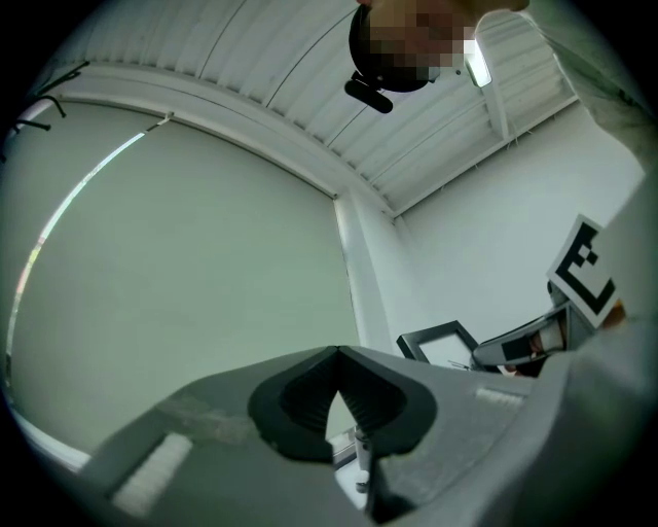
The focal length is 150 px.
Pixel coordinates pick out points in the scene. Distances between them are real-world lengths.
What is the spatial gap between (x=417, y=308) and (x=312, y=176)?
5.307 ft

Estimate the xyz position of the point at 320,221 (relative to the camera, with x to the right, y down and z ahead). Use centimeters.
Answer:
(-9.4, -36.5, 122.1)

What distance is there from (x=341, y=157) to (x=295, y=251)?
4.411ft

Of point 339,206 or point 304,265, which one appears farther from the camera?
point 339,206

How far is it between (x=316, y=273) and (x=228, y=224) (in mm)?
547

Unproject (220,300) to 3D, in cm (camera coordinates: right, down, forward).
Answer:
(-42.7, 12.7, 51.5)

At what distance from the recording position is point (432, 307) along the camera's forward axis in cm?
153.9

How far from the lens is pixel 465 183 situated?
1.481 metres

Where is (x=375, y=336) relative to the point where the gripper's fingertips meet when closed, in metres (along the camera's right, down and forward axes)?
(0.259, 0.368, 0.775)

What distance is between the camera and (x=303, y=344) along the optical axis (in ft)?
2.195

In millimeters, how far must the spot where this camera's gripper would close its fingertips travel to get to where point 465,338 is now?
176

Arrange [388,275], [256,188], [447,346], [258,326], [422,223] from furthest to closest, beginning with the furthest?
1. [422,223]
2. [388,275]
3. [256,188]
4. [258,326]
5. [447,346]

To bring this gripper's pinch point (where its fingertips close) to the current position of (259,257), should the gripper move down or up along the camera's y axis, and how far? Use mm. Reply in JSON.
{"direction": "up", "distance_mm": 99}

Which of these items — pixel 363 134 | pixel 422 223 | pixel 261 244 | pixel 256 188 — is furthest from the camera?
pixel 422 223

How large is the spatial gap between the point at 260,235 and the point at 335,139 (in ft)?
4.417

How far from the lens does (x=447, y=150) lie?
140.6 centimetres

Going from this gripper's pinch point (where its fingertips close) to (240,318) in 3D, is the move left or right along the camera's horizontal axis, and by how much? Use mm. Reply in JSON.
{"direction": "left", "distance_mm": 365}

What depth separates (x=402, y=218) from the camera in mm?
2085

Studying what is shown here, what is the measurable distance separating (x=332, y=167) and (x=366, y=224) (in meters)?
0.714

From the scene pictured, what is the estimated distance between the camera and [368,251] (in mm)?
1095

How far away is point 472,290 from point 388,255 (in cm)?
102.5

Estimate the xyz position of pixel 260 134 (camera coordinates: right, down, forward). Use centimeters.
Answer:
(-59.0, -110.1, 98.7)

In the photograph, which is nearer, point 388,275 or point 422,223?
point 388,275

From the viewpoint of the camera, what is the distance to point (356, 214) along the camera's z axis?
127.9cm

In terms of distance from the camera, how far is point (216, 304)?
498 mm

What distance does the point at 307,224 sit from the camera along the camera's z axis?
109.3cm
